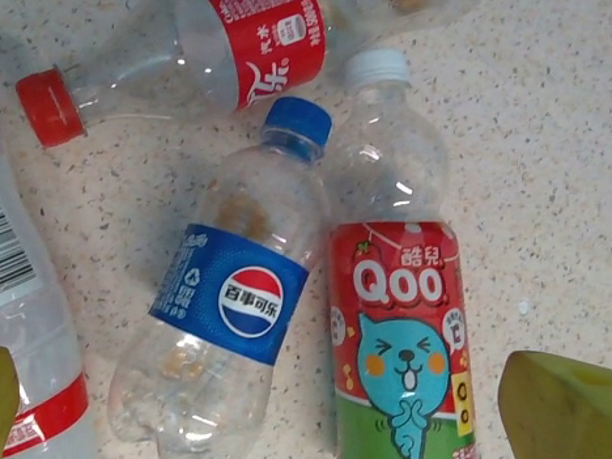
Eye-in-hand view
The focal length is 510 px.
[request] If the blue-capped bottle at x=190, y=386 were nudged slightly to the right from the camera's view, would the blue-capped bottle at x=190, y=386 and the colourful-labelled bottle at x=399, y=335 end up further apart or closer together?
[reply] Closer together.
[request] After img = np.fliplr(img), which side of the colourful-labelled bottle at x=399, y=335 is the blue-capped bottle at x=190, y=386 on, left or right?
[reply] Right.
